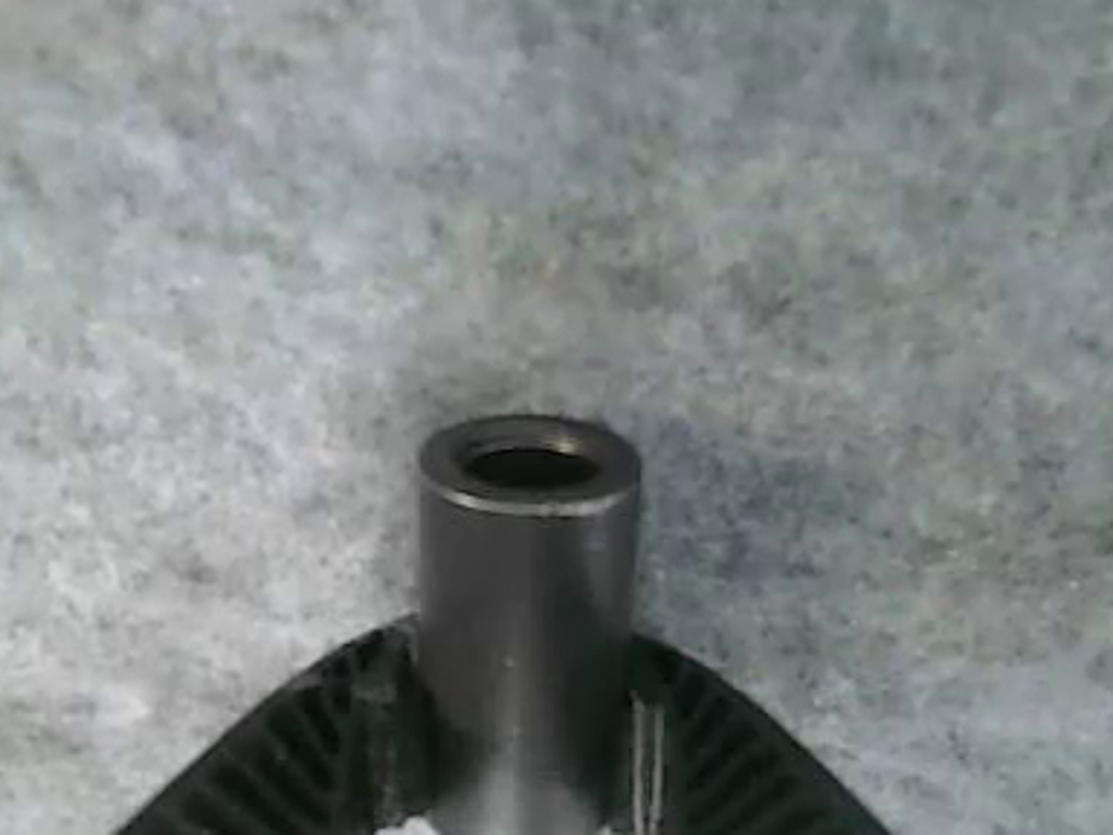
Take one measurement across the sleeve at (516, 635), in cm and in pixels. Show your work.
Real size ≈ 1.8 cm
Edge pixels: (412, 632), (629, 639)
Apparent size = √((629 − 412)² + (639 − 632)²) = 217 px
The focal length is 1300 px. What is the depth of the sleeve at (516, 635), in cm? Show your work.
Distance from the camera = focal length × real size / apparent size = 1300 × 1.8 / 217 = 10.8 cm
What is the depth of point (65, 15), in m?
0.10
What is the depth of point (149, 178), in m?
0.11
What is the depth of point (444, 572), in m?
0.10
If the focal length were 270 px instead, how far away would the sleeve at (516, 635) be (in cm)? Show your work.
Distance from the camera = focal length × real size / apparent size = 270 × 1.8 / 217 = 2.2 cm
